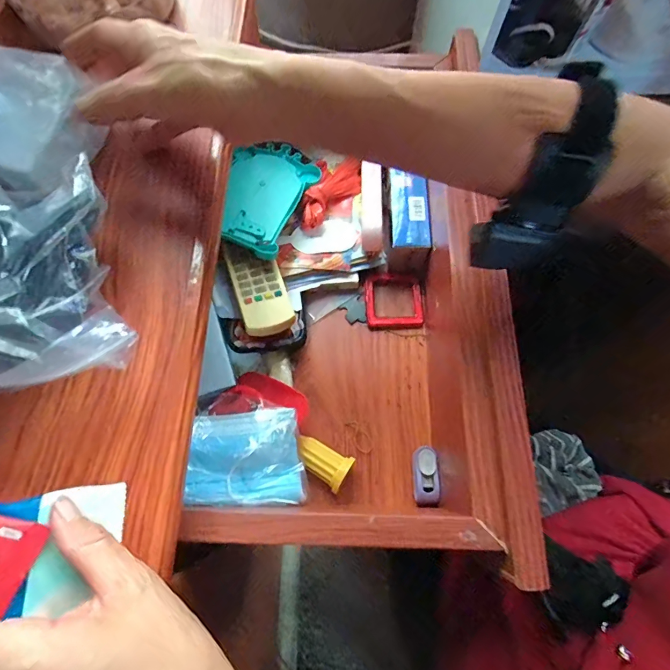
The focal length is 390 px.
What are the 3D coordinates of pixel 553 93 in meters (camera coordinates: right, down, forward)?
(0.112, -0.124, 0.202)

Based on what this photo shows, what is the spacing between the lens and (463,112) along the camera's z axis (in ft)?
0.690

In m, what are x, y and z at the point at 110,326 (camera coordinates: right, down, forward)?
(-0.126, -0.005, 0.221)

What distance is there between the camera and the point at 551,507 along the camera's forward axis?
0.391 metres

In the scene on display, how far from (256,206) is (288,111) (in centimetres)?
18.3

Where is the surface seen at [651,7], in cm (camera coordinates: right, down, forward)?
(31.8, -32.8, 39.5)

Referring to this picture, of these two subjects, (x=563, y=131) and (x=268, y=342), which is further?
(x=268, y=342)

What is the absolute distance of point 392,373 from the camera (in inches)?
16.22

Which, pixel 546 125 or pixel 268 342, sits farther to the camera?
pixel 268 342

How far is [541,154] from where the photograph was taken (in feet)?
0.714

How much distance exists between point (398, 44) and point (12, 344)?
720 millimetres

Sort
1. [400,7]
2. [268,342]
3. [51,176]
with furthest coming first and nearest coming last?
[400,7] → [268,342] → [51,176]

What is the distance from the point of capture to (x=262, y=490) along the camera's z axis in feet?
1.085

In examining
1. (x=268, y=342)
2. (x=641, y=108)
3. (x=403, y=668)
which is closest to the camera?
(x=641, y=108)

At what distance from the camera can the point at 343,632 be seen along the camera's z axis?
85.5cm

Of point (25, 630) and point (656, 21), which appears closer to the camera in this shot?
point (25, 630)

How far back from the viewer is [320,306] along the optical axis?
447mm

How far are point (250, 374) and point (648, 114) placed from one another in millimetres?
353

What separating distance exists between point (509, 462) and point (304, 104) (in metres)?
0.262

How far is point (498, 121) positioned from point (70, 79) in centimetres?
28.6

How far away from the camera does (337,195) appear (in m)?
0.457

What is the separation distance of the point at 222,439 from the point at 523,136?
0.992 feet

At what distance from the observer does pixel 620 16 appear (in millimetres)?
374
